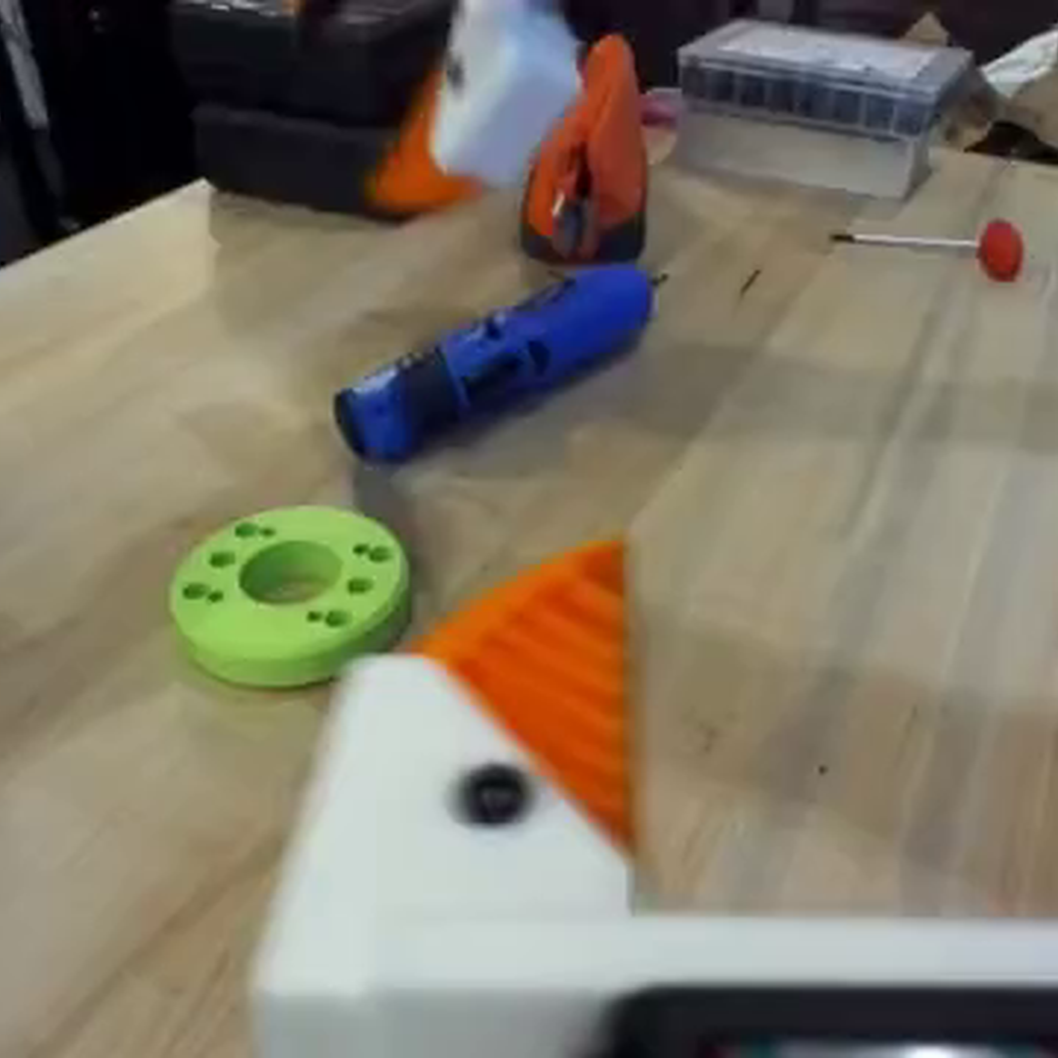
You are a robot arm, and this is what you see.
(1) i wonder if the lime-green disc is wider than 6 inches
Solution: Nope.
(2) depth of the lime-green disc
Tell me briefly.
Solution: Somewhere near 16.6 inches.
